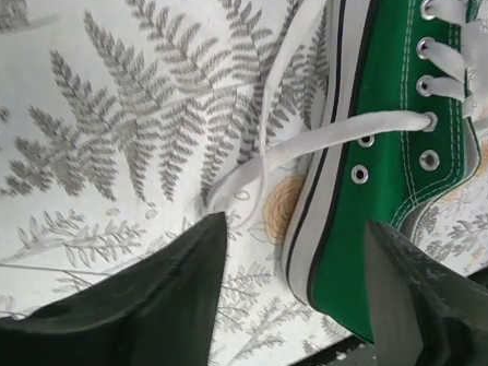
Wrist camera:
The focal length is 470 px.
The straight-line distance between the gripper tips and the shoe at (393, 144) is 8.7 centimeters.
